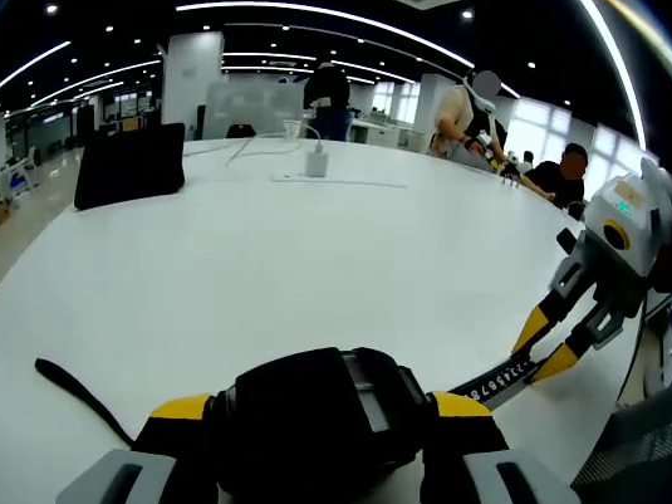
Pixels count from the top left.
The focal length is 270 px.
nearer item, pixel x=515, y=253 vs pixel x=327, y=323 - pixel x=327, y=323
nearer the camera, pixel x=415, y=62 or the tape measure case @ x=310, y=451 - the tape measure case @ x=310, y=451
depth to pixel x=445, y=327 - 22.2 cm
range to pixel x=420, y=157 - 111.3 cm
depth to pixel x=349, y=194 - 48.9 cm
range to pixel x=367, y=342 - 19.6 cm
